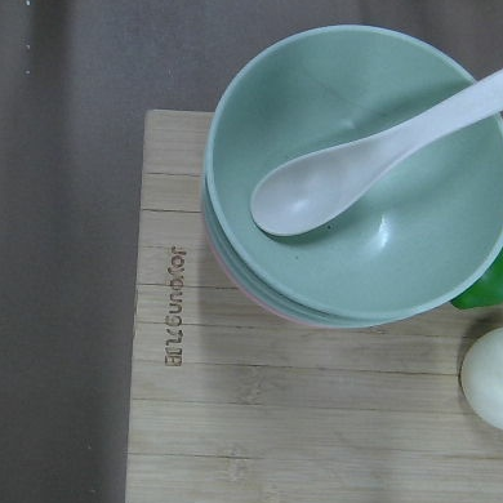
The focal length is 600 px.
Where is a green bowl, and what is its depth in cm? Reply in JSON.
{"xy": [430, 227], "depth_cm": 29.3}
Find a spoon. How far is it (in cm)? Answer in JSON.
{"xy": [311, 188], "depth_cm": 29.8}
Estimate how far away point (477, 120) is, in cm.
26.4
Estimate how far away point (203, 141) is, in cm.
36.7
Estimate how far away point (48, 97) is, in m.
0.379
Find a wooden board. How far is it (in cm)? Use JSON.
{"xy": [277, 418], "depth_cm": 35.0}
